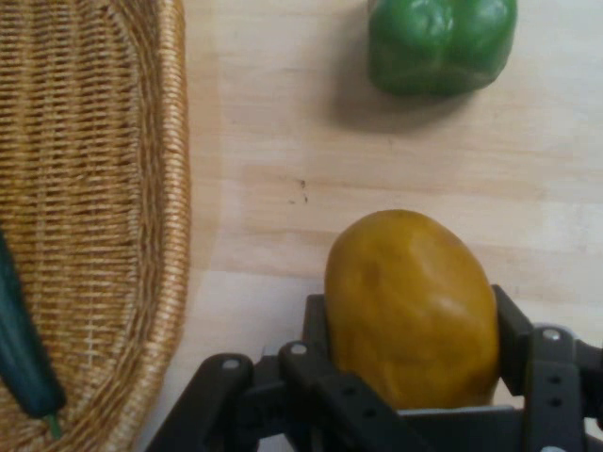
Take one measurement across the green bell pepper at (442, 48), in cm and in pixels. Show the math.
Real size ~ 6.2 cm
Edge pixels: (368, 48), (511, 48)
Size in pixels = 511 - 368 = 143 px
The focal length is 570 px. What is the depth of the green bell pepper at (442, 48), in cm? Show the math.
Depth = focal length * real size / size in pixels = 570 * 6.2 / 143 = 24.7 cm
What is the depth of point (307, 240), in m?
0.28
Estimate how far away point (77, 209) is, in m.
0.29
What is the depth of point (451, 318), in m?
0.15
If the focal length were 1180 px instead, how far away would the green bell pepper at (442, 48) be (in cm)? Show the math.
Depth = focal length * real size / size in pixels = 1180 * 6.2 / 143 = 51.2 cm
